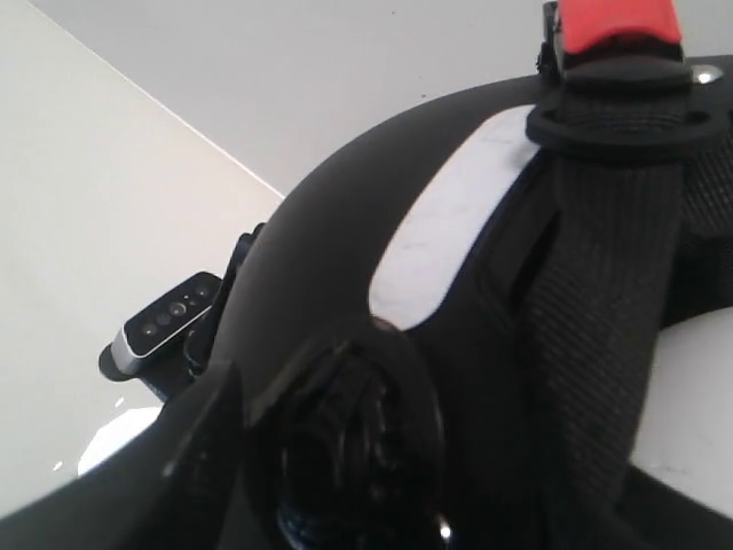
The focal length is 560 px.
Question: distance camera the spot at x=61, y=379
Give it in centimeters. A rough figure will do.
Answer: roughly 62 cm

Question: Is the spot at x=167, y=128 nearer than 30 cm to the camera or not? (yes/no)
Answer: no

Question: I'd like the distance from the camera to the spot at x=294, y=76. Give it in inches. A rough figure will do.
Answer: roughly 27 in

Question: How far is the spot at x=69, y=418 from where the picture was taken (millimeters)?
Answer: roughly 611 mm

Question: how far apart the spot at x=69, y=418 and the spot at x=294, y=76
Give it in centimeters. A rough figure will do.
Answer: roughly 46 cm

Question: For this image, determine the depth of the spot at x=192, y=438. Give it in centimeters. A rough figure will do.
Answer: roughly 8 cm

